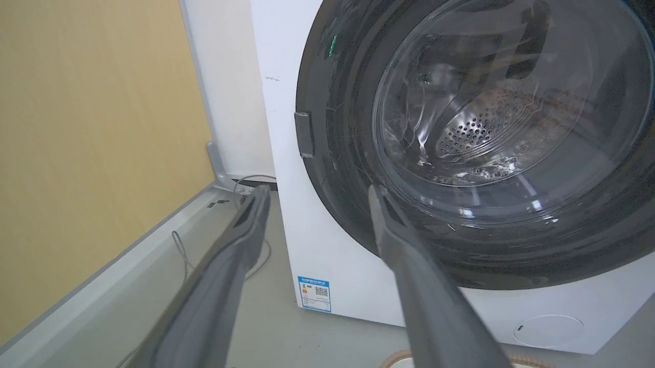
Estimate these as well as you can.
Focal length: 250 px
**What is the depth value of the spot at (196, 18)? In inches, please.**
The depth is 32.6 in.

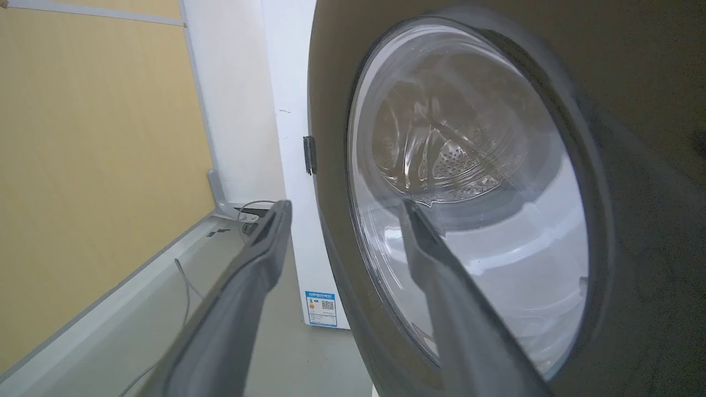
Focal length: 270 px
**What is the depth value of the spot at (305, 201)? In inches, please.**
The depth is 19.8 in.

